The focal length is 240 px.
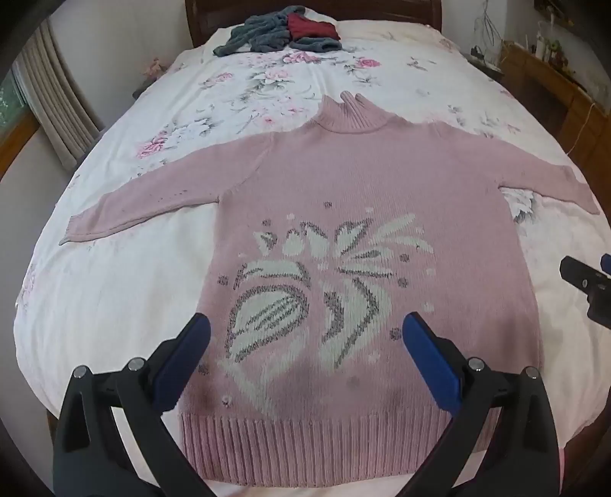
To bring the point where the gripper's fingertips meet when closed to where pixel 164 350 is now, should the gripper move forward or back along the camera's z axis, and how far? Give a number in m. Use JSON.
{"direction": "back", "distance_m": 0.058}

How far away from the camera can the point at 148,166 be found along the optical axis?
0.404m

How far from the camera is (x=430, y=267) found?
0.785 feet

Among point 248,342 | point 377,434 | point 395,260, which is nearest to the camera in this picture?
point 377,434

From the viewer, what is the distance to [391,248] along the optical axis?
25.9cm

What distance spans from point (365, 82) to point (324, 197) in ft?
1.567

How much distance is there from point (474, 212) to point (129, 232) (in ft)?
1.786

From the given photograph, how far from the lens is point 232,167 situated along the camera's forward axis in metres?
0.371

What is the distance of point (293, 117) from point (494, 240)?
439 mm

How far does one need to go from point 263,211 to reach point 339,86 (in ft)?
1.542

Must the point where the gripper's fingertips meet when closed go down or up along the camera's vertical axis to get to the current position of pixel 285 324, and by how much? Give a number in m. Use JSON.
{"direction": "down", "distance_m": 0.039}

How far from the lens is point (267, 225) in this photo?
297 mm

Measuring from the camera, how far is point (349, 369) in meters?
0.195

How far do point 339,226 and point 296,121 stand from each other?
0.289m

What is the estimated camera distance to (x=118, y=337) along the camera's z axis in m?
0.222

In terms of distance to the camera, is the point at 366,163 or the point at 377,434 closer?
the point at 377,434

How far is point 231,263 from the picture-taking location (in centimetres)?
26.7

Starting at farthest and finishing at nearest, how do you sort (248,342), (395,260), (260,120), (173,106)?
1. (173,106)
2. (260,120)
3. (395,260)
4. (248,342)

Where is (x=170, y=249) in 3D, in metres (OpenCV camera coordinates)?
(-0.192, -0.003, 0.291)

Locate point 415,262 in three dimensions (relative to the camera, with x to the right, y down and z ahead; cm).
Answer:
(12.3, 1.3, 24.5)

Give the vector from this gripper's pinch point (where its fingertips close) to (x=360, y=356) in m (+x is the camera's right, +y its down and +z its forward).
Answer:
(0.050, 0.064, 0.070)

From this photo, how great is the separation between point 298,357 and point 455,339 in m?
0.162

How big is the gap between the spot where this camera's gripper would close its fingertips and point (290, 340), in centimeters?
10.1

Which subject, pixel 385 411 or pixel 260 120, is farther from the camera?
pixel 260 120

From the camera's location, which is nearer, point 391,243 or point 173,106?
point 391,243

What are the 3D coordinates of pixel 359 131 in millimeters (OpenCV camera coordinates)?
(100, -228, 398)

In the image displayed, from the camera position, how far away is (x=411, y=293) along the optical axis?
0.226 meters
